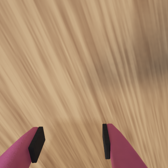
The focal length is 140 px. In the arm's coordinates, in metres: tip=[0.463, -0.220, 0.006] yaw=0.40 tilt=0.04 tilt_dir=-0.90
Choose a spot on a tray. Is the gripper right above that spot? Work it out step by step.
Tray: pixel (95, 79)
Where the gripper would land: (77, 96)
Gap right in the picture ~ 0.014 m
Gap up in the picture ~ 0.013 m
Picture right, in the arm's axes = (cos(yaw), sin(yaw)) = (cos(0.40), sin(0.40)) = (0.921, 0.389)
Picture up, in the arm's axes = (-sin(yaw), cos(yaw)) = (-0.389, 0.921)
Move = gap right * picture right + gap up * picture up = 0.014 * (0.921, 0.389) + 0.013 * (-0.389, 0.921) = (0.008, 0.017) m
Goal = tip + move = (0.463, -0.220) + (0.008, 0.017) = (0.471, -0.203) m
Length of the move = sqrt(0.008**2 + 0.017**2) = 0.019 m
Lined up (within 0.02 m)? 0.019 < 0.02, so yes
